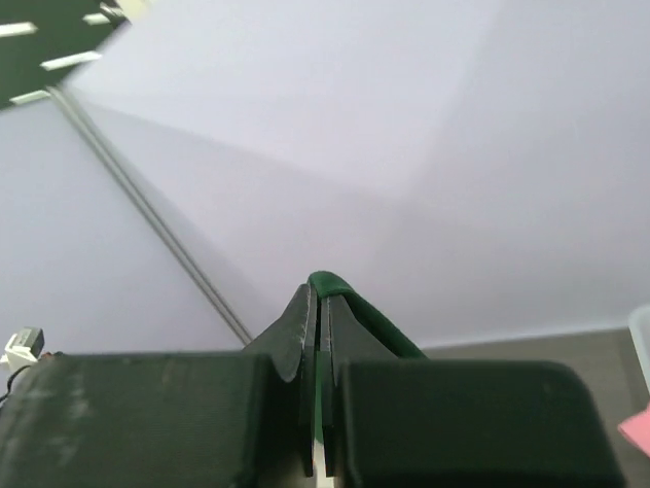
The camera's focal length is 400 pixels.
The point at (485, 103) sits 637 mm from the camera.
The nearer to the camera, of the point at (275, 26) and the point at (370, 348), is the point at (370, 348).
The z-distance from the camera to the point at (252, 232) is 977 mm.
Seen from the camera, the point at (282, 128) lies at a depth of 788 mm.
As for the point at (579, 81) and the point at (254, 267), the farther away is the point at (254, 267).
